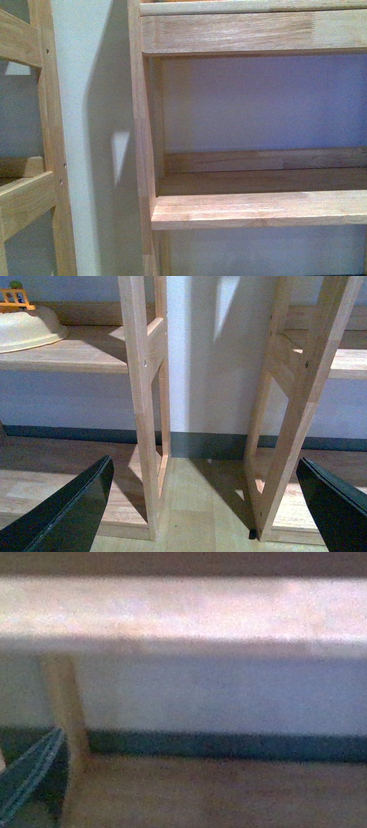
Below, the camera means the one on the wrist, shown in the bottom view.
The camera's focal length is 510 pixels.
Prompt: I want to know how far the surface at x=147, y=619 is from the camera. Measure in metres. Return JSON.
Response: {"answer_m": 0.408}

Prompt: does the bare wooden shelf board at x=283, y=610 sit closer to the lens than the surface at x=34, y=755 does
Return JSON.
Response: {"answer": false}

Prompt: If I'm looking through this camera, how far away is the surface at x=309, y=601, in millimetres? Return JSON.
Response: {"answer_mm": 415}

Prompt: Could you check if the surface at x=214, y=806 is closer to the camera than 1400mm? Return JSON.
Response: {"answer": true}

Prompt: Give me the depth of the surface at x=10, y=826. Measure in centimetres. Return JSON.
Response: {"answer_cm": 8.0}

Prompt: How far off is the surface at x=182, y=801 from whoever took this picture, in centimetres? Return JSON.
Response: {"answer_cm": 78.5}

